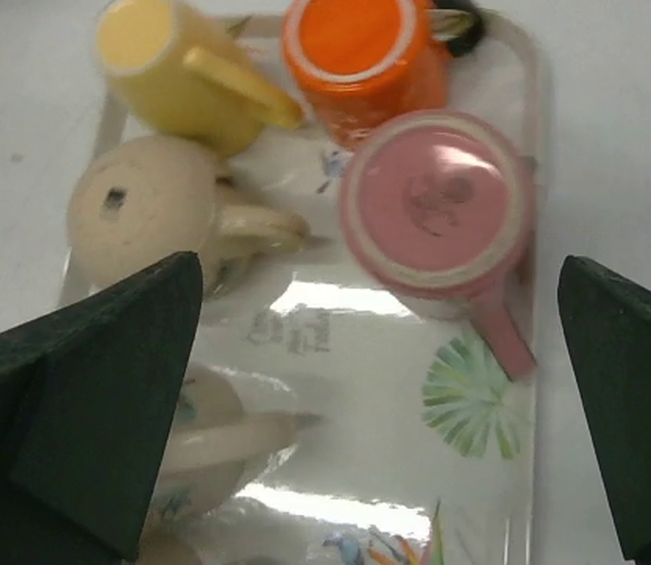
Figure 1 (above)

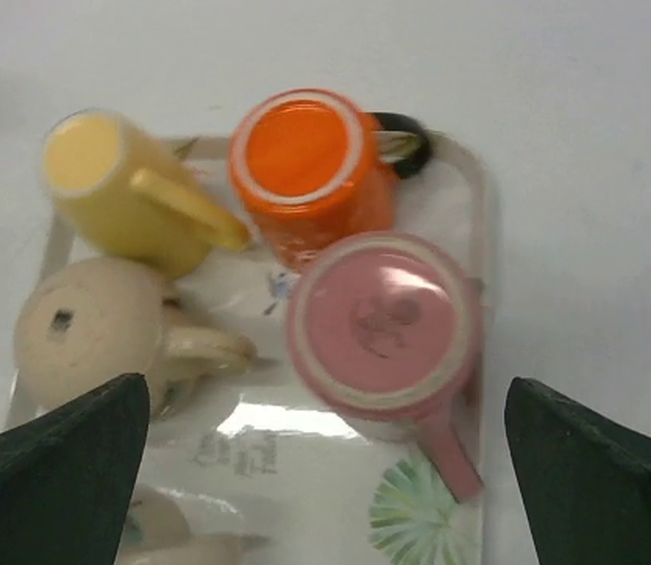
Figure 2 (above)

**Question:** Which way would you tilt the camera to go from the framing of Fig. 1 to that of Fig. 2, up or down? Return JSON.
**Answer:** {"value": "up"}

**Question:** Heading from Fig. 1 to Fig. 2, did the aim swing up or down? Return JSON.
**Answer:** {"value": "up"}

